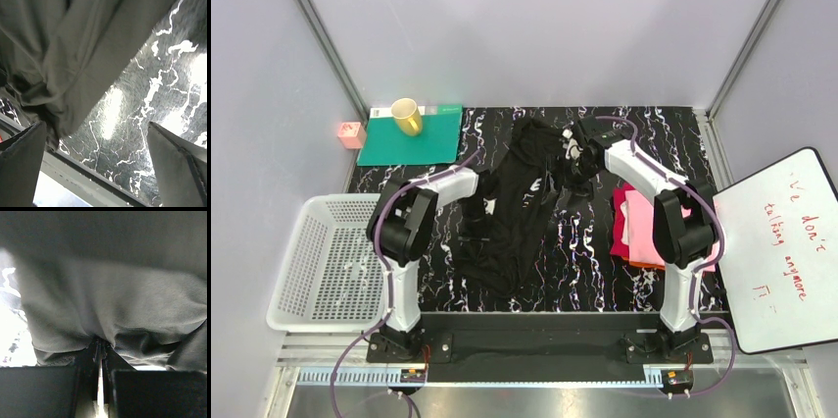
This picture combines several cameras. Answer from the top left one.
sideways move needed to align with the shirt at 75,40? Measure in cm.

Left 2.1 centimetres.

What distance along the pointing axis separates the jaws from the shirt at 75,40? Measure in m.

0.105 metres.

